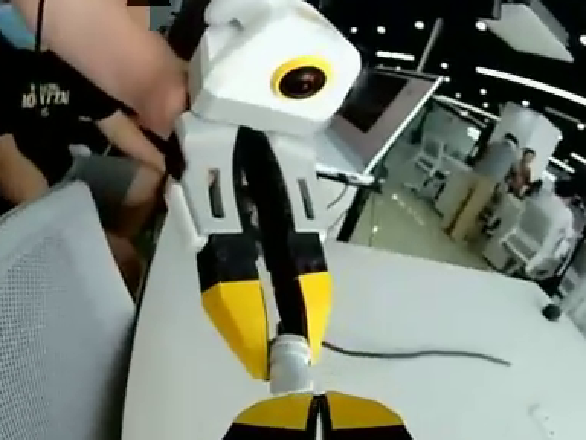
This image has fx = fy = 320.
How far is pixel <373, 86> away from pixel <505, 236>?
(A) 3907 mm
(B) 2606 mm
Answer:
(B) 2606 mm
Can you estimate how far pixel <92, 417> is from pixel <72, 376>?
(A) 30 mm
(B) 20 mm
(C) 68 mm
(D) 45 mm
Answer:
(D) 45 mm
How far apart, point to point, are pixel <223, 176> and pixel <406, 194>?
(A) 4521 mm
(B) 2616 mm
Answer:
(A) 4521 mm
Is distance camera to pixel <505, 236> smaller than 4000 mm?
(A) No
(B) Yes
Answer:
(B) Yes
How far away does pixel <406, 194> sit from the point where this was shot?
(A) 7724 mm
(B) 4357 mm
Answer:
(B) 4357 mm
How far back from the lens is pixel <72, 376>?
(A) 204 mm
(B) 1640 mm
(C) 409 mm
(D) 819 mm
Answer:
(A) 204 mm
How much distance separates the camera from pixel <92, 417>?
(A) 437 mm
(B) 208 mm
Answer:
(B) 208 mm
